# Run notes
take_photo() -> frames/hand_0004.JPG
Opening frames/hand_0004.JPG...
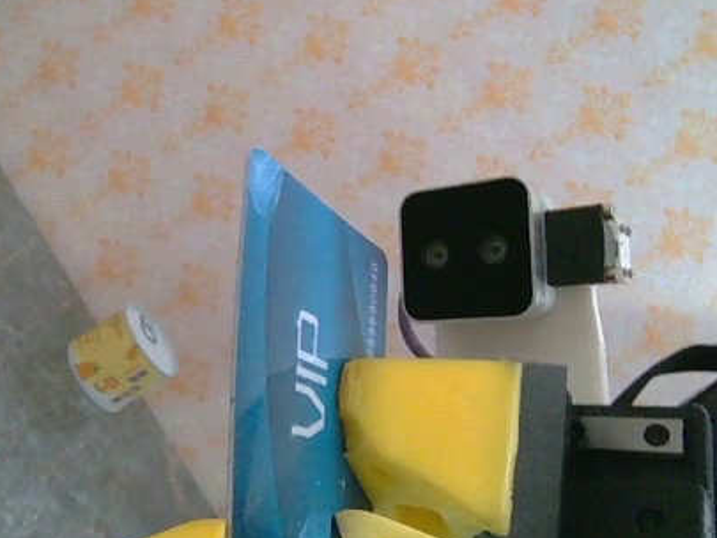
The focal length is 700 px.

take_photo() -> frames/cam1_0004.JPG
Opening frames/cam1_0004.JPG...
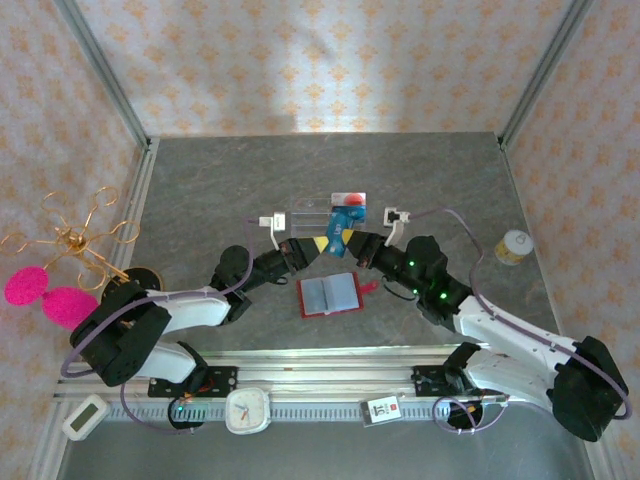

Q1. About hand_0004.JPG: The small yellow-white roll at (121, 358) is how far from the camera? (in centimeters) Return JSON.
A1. {"value_cm": 57.9}

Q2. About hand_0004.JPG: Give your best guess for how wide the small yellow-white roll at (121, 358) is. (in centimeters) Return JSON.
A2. {"value_cm": 9.0}

